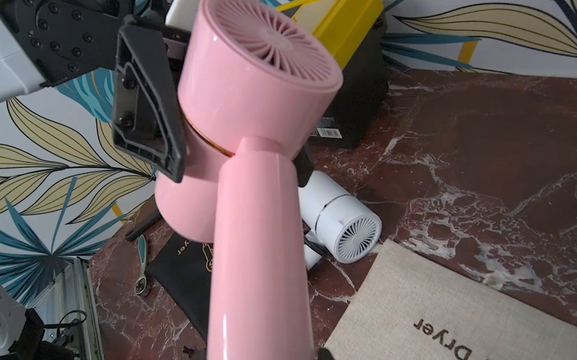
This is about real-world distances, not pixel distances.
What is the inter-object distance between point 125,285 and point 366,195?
48.4cm

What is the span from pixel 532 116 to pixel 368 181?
201 mm

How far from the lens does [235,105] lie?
4.55 inches

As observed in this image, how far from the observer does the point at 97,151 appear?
2.181ft

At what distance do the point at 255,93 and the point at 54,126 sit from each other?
70.0 centimetres

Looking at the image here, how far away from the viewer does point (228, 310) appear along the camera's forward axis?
0.261 ft

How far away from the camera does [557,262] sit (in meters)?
0.29

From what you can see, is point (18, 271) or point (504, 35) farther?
point (18, 271)

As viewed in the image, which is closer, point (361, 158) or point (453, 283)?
point (453, 283)

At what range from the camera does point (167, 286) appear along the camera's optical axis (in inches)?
18.75

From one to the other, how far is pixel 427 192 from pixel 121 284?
1.859 ft

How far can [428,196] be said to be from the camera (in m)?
0.39

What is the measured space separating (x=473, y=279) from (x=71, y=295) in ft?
2.48

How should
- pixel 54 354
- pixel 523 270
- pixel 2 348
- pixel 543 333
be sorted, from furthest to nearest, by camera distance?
pixel 54 354 > pixel 2 348 > pixel 523 270 > pixel 543 333

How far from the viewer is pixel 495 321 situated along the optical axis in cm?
27.6

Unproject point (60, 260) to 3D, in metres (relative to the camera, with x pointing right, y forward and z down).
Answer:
(-0.578, 0.680, 0.191)

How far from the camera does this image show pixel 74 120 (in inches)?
24.39

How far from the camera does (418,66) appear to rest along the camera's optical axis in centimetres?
56.5

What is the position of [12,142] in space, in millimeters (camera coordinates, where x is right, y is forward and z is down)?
(-573, 559, -72)

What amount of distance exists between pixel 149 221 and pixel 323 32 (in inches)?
19.69

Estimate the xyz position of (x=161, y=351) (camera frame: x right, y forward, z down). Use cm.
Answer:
(-19.2, 41.3, 24.1)

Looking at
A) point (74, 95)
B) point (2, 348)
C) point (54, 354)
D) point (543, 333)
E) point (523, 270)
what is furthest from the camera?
point (74, 95)

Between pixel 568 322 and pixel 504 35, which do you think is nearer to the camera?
pixel 568 322
